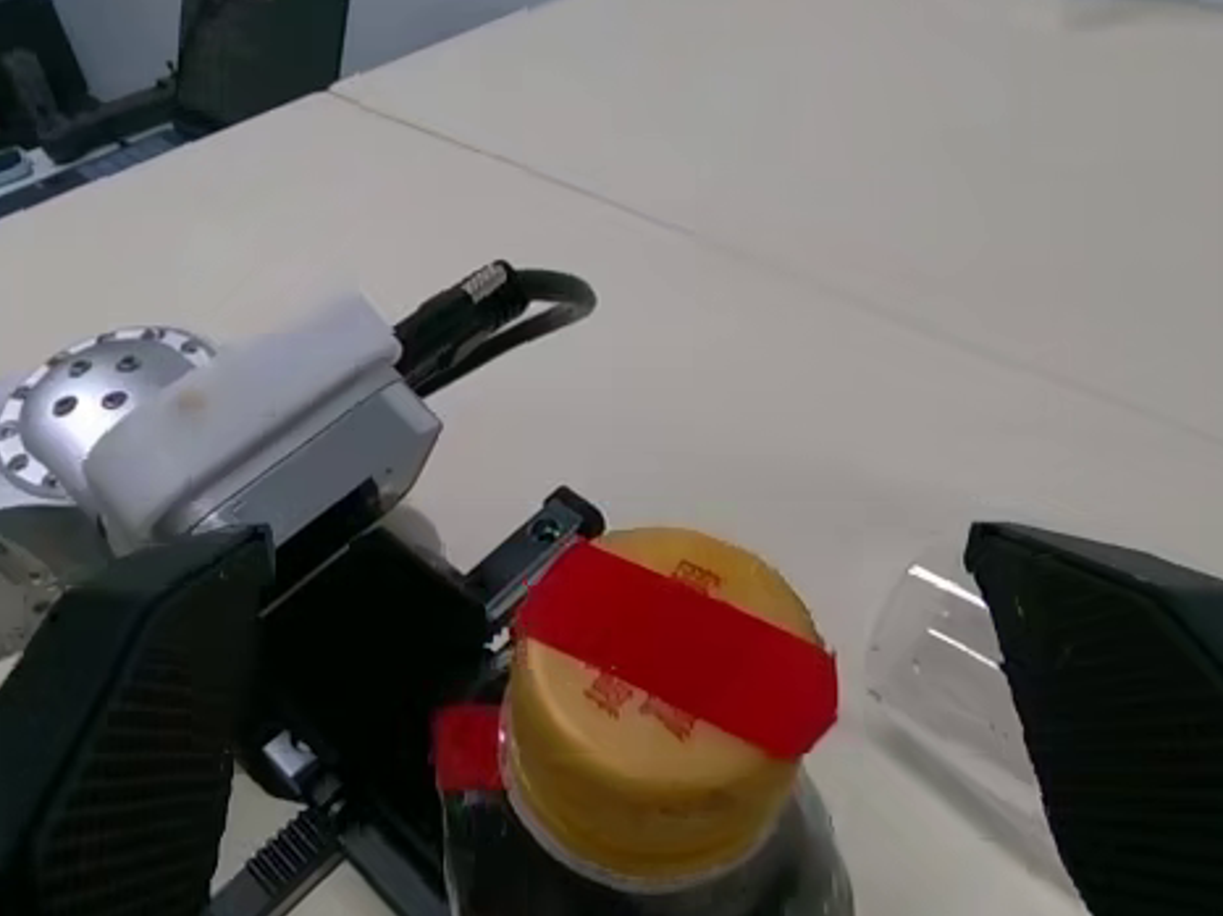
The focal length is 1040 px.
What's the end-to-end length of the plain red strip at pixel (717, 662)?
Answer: 0.031m.
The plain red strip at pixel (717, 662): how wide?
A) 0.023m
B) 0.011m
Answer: B)
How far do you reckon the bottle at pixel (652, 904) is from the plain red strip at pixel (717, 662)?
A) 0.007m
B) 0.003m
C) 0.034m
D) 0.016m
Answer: C)
